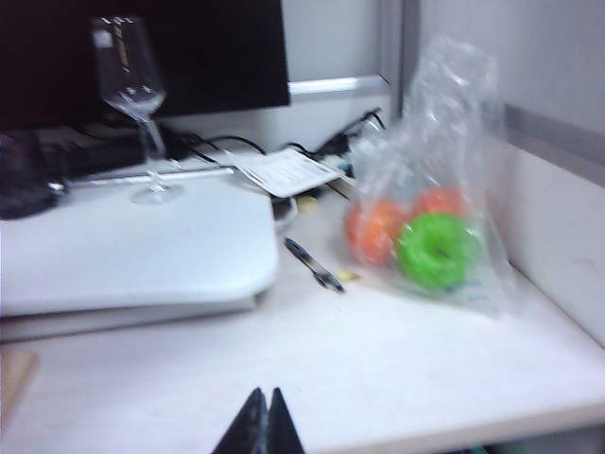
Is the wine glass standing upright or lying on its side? The wine glass is standing upright.
Give the 3D distance separating point x=17, y=50 and the pen at pixel x=316, y=266. 20.7 inches
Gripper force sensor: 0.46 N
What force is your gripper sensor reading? 0.46 N
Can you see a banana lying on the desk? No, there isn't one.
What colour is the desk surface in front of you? The desk surface is white.
